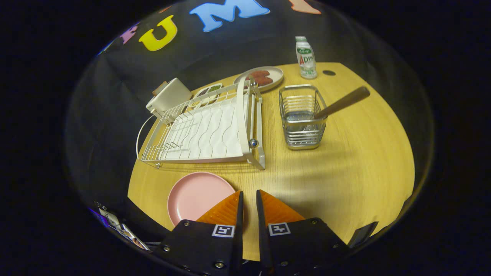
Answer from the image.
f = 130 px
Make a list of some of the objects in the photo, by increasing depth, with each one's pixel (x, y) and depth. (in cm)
pink plate: [195, 193], 24.2 cm
metal wire basket: [300, 110], 26.4 cm
white dish rack: [224, 124], 34.9 cm
white plate: [276, 74], 41.9 cm

